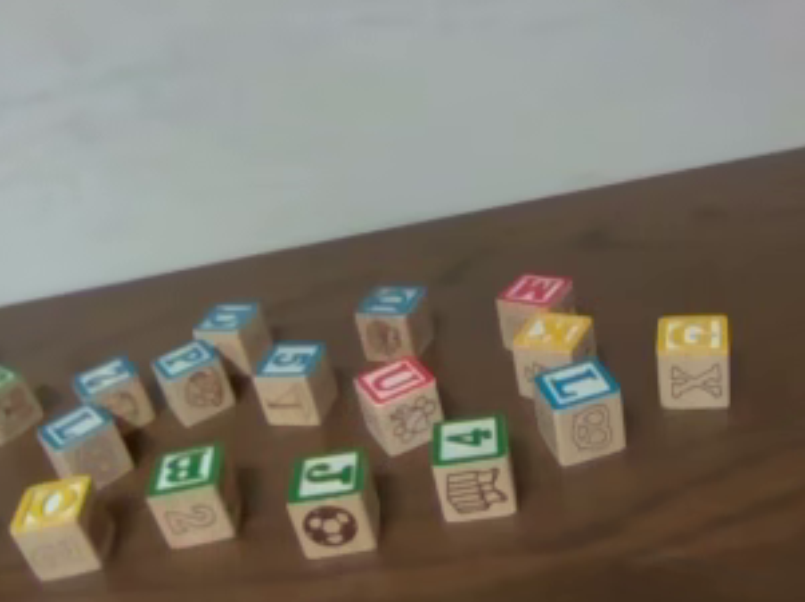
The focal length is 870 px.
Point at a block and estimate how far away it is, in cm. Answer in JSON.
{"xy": [193, 482], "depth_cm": 36.0}
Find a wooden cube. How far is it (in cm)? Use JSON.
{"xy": [330, 501], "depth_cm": 33.8}
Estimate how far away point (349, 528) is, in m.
0.344
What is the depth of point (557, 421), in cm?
35.9
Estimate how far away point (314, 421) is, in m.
0.431
